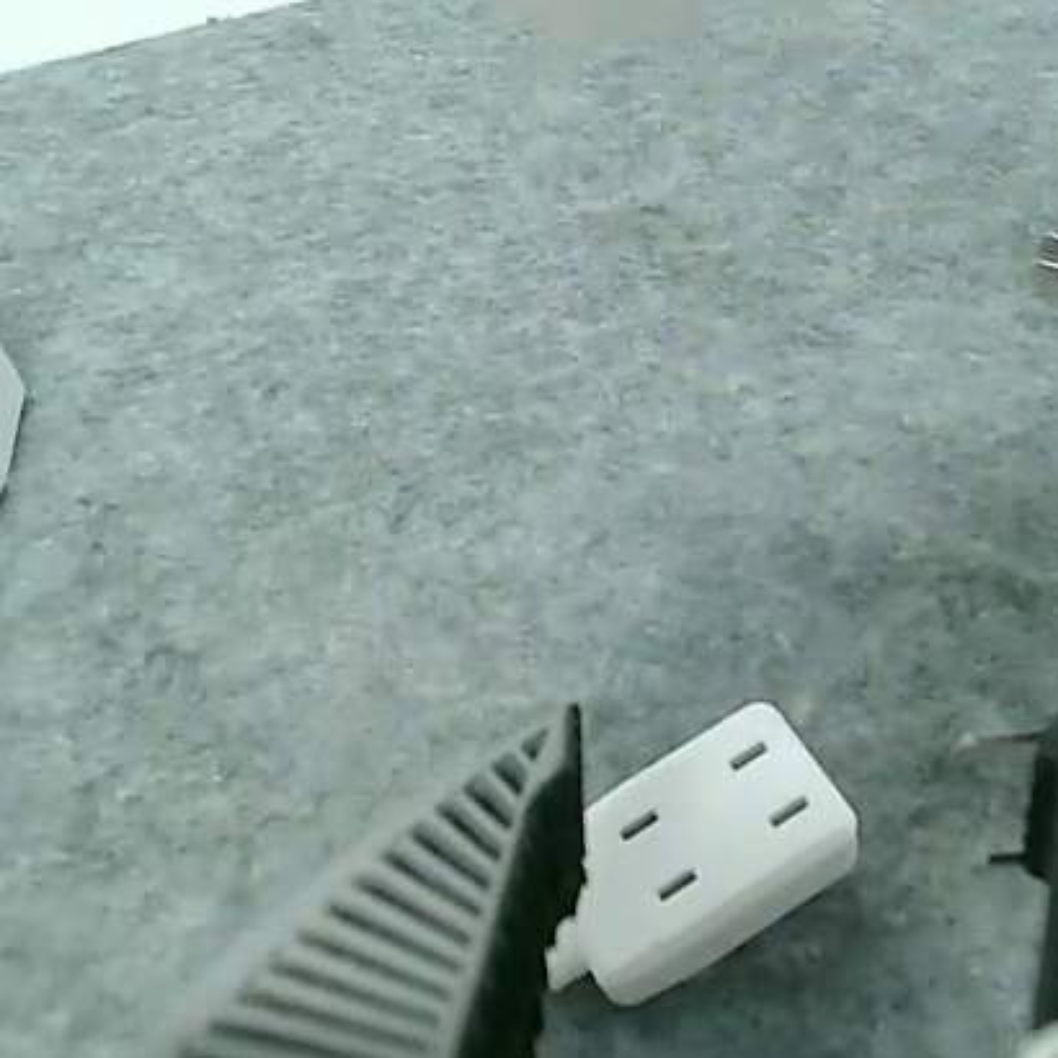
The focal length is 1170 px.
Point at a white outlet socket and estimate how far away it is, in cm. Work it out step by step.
Position in the image: (708, 850)
Opposite edges: (625, 783), (735, 949)
Apparent size = √((735 − 625)² + (949 − 783)²) = 199 px
True size ≈ 2.9 cm
Depth = focal length × true size ÷ apparent size = 1170 × 2.9 ÷ 199 = 17.1 cm
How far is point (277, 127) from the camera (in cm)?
27.0
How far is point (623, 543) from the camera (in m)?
0.220
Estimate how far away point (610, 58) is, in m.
0.277
